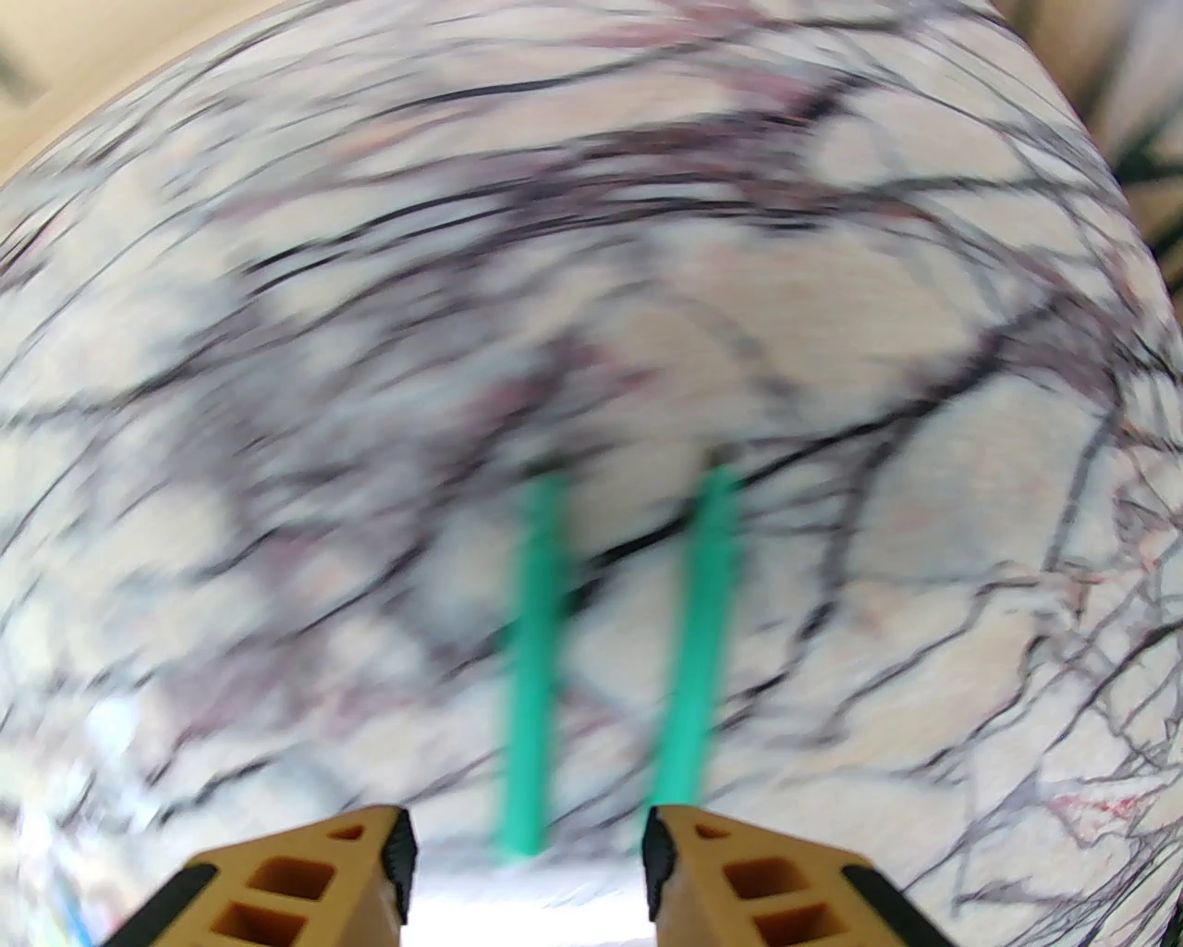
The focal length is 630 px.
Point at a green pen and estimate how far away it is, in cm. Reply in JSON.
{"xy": [543, 590], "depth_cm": 16.7}
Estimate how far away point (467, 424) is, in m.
0.190
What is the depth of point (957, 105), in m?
0.181
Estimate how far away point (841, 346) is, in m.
0.175
